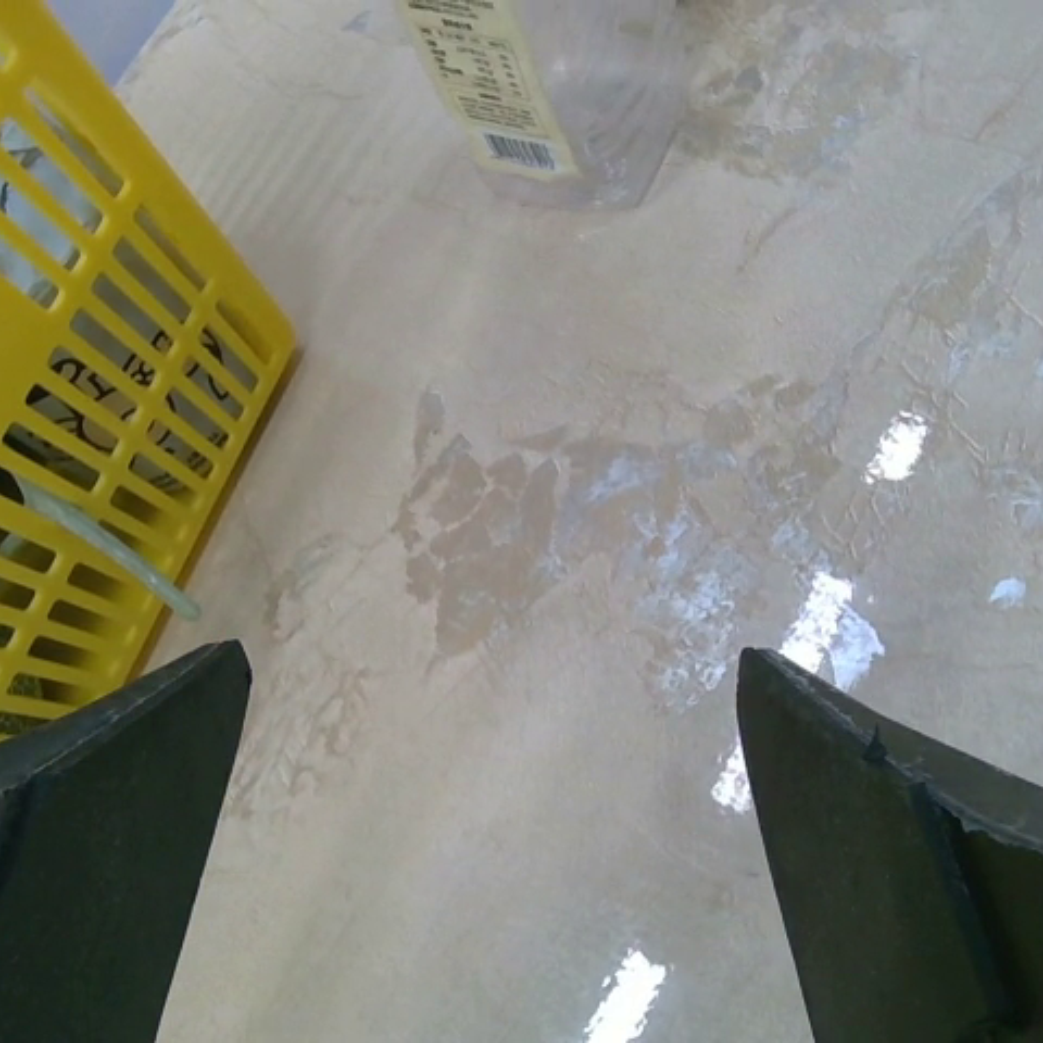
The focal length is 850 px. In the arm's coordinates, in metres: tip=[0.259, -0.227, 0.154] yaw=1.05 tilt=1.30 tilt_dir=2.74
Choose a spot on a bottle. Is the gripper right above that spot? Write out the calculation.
Bottle: pixel (581, 88)
Where the gripper would land: (682, 780)
Offset right in the picture ≈ -0.022 m
Offset up in the picture ≈ 0.314 m
Picture right, in the arm's axes = (cos(yaw), sin(yaw)) = (cos(1.05), sin(1.05)) = (0.498, 0.867)
Picture up, in the arm's axes = (-sin(yaw), cos(yaw)) = (-0.867, 0.498)
Move = offset right × picture right + offset up × picture up = -0.022 × (0.498, 0.867) + 0.314 × (-0.867, 0.498) = (-0.283, 0.137) m
Goal = tip + move = (0.259, -0.227) + (-0.283, 0.137) = (-0.024, -0.090) m
Distance to move = √((-0.283)² + 0.137²) = 0.314 m
Lined up (within 0.02 m)? 0.314 ≥ 0.02, so no
